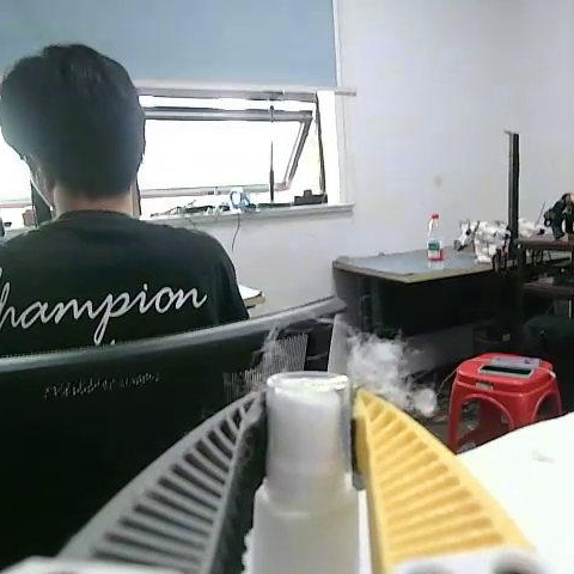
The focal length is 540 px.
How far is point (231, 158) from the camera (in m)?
2.136
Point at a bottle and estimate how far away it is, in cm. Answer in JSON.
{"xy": [435, 245], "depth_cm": 199.5}
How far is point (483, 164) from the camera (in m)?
2.575
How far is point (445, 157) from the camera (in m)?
2.474
